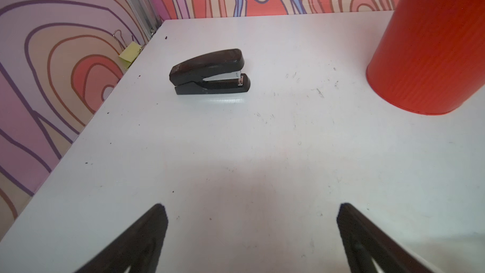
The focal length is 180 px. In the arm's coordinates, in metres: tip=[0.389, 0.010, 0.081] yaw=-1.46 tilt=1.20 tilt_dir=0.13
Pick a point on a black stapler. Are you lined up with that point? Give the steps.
Black stapler: pixel (209, 72)
Going straight down, the gripper lands at: (256, 238)
Error right in the image ≈ -0.055 m
Error up in the image ≈ 0.165 m
Image right, in the arm's axes = (cos(yaw), sin(yaw)) = (cos(-1.46), sin(-1.46)) = (0.111, -0.994)
Image up, in the arm's axes = (-sin(yaw), cos(yaw)) = (0.994, 0.111)
Move = error right × image right + error up × image up = -0.055 × (0.111, -0.994) + 0.165 × (0.994, 0.111) = (0.158, 0.073) m
Target = tip + move = (0.389, 0.010) + (0.158, 0.073) = (0.547, 0.083) m
Length of the move = √(0.158² + 0.073²) = 0.174 m
Lined up (within 0.02 m)? 0.174 ≥ 0.02, so no
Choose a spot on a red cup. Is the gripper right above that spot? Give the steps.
Red cup: pixel (443, 39)
Going straight down, the gripper lands at: (256, 238)
Error right in the image ≈ 0.171 m
Error up in the image ≈ 0.124 m
Image right, in the arm's axes = (cos(yaw), sin(yaw)) = (cos(-1.46), sin(-1.46)) = (0.111, -0.994)
Image up, in the arm's axes = (-sin(yaw), cos(yaw)) = (0.994, 0.111)
Move = error right × image right + error up × image up = 0.171 × (0.111, -0.994) + 0.124 × (0.994, 0.111) = (0.142, -0.156) m
Target = tip + move = (0.389, 0.010) + (0.142, -0.156) = (0.531, -0.146) m
Length of the move = √(0.142² + (-0.156)²) = 0.211 m
Lined up (within 0.02 m)? 0.211 ≥ 0.02, so no
